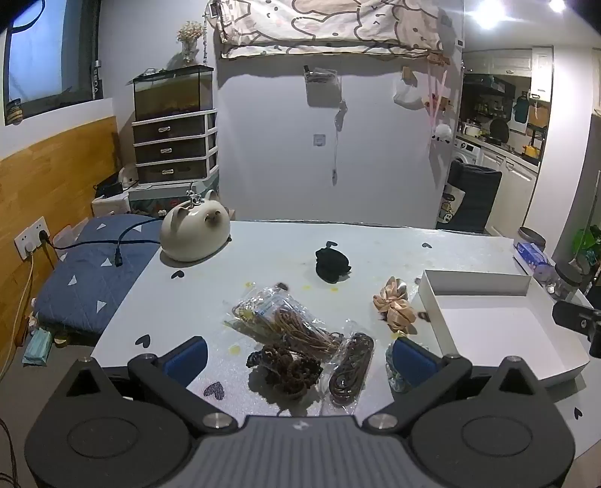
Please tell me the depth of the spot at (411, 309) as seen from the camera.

433 millimeters.

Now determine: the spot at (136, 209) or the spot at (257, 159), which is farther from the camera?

The spot at (257, 159).

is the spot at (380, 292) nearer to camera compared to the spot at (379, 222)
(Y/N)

Y.

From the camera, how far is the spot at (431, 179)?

1250 millimeters.

